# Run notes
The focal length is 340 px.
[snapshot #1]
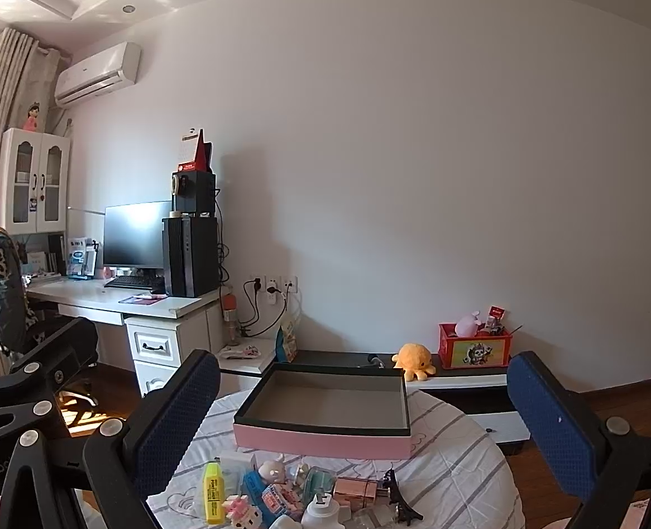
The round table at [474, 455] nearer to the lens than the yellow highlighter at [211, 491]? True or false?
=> false
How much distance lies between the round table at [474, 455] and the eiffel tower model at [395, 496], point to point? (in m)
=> 0.16
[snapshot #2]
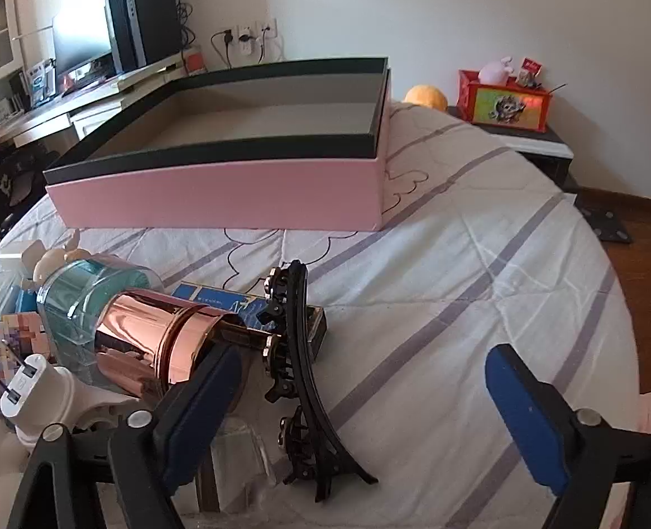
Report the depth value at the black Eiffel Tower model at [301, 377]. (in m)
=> 0.12
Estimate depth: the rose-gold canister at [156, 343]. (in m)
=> 0.11
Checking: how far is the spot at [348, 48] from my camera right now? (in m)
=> 1.17
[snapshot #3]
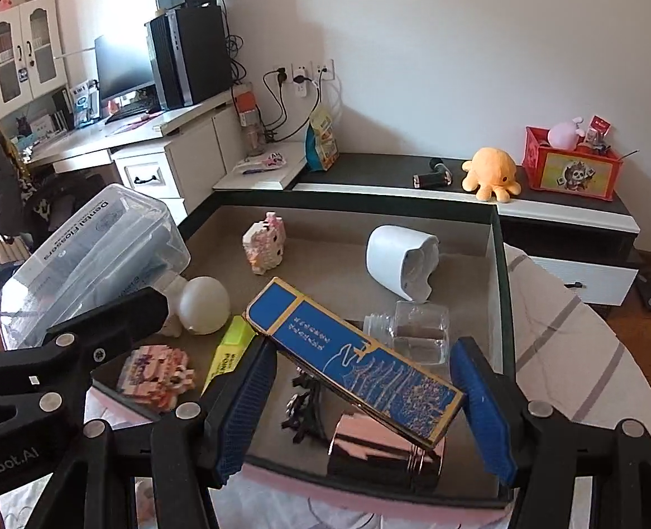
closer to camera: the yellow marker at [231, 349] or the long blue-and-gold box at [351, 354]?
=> long blue-and-gold box
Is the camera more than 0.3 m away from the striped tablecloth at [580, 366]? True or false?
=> false
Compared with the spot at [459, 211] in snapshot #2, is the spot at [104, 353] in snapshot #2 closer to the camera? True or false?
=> true
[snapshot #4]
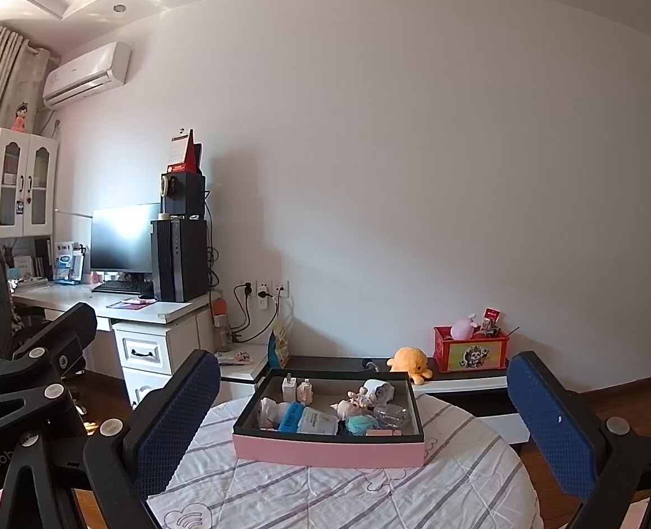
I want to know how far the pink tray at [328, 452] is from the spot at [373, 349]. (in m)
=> 1.30
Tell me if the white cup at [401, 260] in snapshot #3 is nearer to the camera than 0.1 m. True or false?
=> false
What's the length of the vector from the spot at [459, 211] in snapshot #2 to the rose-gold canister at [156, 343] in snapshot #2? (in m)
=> 0.18
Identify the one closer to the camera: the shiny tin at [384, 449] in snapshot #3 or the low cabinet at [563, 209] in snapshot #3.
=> shiny tin
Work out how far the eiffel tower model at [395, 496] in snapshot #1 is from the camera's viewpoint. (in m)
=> 0.37
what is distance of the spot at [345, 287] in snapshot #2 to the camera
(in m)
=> 0.17
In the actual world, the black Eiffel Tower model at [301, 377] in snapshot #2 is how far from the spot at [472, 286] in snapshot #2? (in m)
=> 0.09
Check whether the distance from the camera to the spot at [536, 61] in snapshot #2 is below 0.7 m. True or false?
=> false
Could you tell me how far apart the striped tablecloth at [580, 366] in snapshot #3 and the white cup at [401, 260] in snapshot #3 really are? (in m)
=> 0.16
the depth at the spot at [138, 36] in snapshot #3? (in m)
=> 1.11
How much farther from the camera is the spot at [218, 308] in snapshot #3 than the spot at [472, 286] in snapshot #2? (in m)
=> 0.09
